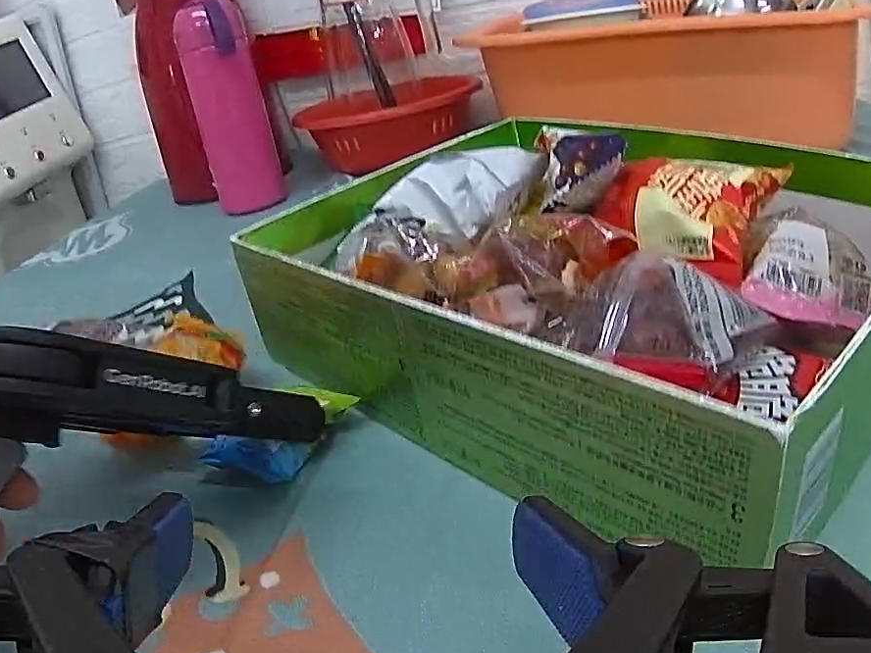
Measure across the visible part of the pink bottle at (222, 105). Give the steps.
Real size: about 6.1 cm
Edge pixels: (194, 113), (261, 95)
Apparent size = sqrt((261 - 194)^2 + (113 - 95)^2) = 69 px
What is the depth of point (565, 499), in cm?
21.8
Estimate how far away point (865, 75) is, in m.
0.580
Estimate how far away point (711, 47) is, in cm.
41.1
